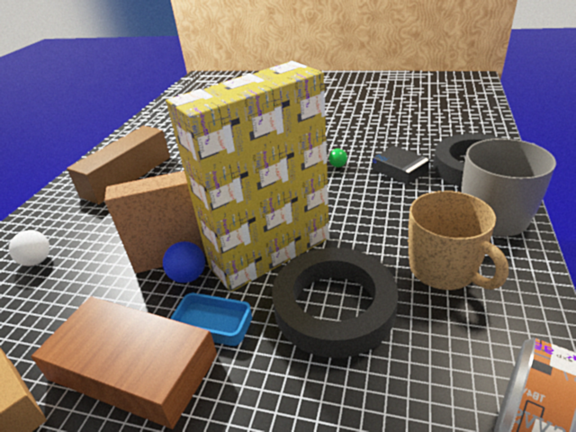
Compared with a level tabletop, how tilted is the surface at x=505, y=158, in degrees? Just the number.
88
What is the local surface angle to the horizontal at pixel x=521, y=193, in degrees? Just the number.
89
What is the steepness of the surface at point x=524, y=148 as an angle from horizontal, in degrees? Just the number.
90
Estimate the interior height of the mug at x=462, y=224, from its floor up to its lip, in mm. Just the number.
65
